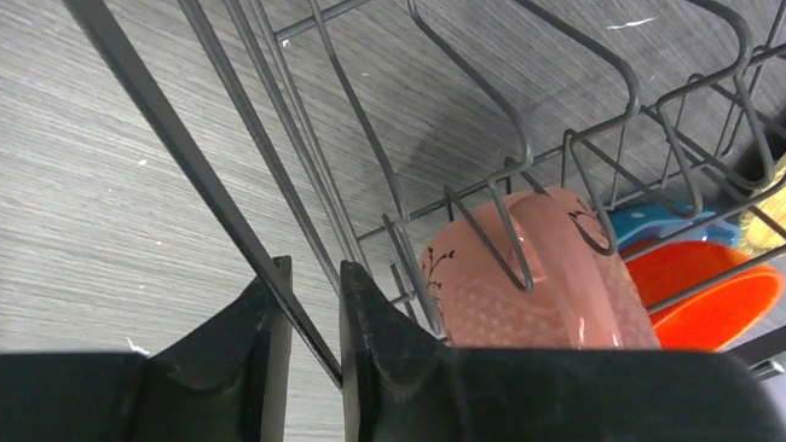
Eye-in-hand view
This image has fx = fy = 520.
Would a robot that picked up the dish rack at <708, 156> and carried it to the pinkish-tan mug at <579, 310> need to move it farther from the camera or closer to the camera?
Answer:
Closer
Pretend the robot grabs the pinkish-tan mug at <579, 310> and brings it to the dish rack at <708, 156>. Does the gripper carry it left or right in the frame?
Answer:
Right
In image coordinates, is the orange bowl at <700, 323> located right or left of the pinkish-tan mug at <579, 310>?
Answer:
Right
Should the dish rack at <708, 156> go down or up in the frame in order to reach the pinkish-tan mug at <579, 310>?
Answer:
Down
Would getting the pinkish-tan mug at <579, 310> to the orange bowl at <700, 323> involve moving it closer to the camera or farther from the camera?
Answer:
Farther
